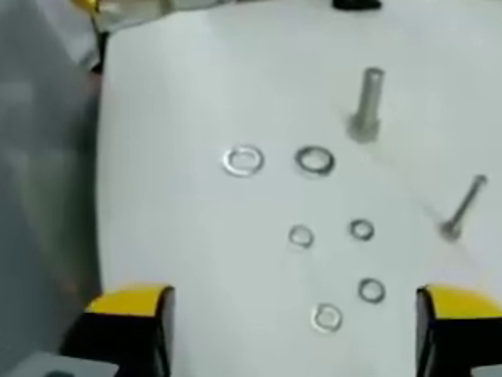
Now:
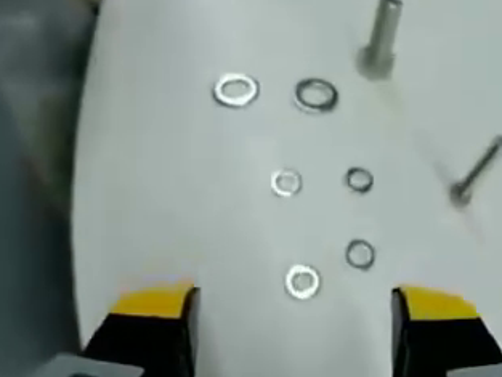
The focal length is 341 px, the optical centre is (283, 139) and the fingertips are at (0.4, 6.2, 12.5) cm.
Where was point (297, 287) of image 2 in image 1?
[320, 323]
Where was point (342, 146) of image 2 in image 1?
[343, 203]
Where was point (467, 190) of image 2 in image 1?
[456, 226]
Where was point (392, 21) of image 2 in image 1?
[376, 90]
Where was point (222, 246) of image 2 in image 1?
[248, 296]
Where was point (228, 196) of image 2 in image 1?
[248, 253]
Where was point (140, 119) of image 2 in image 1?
[156, 189]
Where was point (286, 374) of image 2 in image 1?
out of view
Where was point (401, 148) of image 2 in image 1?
[395, 199]
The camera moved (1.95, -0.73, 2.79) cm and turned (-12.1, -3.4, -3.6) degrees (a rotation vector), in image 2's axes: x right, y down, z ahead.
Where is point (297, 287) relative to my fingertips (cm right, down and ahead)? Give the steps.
Same point in image 1: (320, 323)
Lens distortion: too large to triangulate
Estimated depth ≈ 16.7 cm
Right of the camera ≈ 0.7 cm
Down from the camera ≈ 7.7 cm
From the fingertips = (right, down, depth) − fingertips = (0.7, 7.7, 16.7) − (0.4, 6.2, 12.5) = (0.3, 1.5, 4.2) cm
Is that point where the fingertips would close? no
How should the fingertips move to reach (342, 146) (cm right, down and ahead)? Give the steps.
Same point in image 1: (343, 203)
Lens distortion: small
Corrected for the turn = (343, 203) rotated by (12.1, 3.4, 3.6) degrees = (361, 135)
Disparity in x = 361 − 342 = 19 px
Pixels from centre = 361 − 283 = 78 px
Depth = (focal length × move right − pixels from centre × move ahead) ÷ disparity = (341 × 1.95 − 78 × 2.79) ÷ 19 = (664.95 − 217.62) ÷ 19 = 447.33 ÷ 19 = 23.5 cm
Right of the camera = (x − centre x) × depth ÷ focal length = (342 − 283) × 23.5 ÷ 341 = 4.1 cm
Down from the camera = (y − centre y) × depth ÷ focal length = (146 − 139) × 23.5 ÷ 341 = 0.5 cm
From the fingertips = (right, down, depth) − fingertips = (4.1, 0.5, 23.5) − (0.4, 6.2, 12.5) = (3.7, -5.7, 11.0) cm
Is that point where the fingertips would close? no
